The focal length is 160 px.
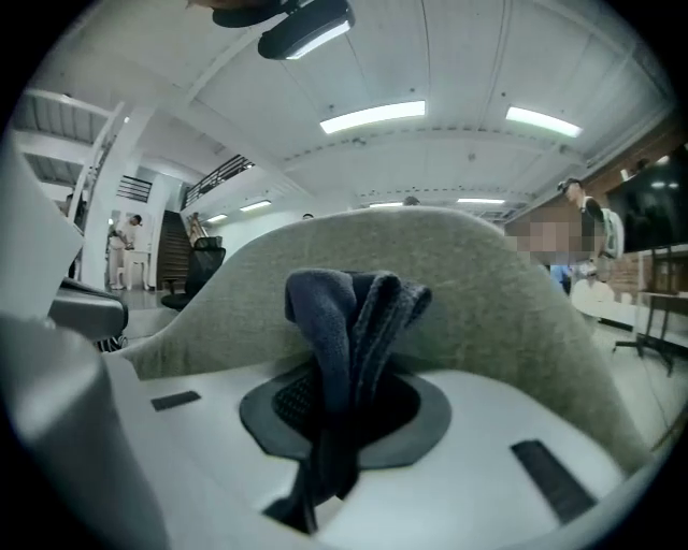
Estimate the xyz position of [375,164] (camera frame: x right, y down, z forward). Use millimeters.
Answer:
(553, -2123, 2868)

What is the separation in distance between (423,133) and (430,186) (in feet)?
6.167

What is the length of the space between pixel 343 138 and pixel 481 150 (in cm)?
236.6

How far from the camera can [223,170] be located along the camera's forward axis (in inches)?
149.36

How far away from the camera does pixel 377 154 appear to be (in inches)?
99.91

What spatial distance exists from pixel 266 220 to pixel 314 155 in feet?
8.845

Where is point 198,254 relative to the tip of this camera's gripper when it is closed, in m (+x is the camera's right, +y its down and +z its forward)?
(-1.744, -0.258, 1.395)

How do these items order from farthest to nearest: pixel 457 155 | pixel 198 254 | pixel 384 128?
pixel 457 155
pixel 384 128
pixel 198 254

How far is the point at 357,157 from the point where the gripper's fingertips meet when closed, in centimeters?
335.5

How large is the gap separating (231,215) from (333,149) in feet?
15.700

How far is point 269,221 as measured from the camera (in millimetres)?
4308

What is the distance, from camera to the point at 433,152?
7.436ft

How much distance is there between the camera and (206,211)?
4.233 m

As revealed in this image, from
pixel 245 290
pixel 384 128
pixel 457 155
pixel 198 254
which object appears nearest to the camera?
pixel 245 290

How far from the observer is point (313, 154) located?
243.5cm

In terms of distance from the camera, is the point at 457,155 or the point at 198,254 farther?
the point at 457,155

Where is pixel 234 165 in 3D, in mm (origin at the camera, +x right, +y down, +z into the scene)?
(-3204, -3001, 3577)

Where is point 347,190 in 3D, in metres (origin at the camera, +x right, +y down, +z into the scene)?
(-0.002, -1.943, 3.659)

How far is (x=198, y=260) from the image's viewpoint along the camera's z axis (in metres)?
1.487

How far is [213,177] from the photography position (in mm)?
3997

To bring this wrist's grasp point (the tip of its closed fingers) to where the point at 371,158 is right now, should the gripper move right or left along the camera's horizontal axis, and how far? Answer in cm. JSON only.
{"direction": "right", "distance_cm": 44.9}

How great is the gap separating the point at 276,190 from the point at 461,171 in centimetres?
435.9

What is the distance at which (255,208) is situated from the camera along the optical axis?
14.927 feet

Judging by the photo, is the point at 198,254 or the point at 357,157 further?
the point at 357,157

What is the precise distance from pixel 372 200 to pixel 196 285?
4.226 metres

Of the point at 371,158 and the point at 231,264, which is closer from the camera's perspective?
the point at 231,264
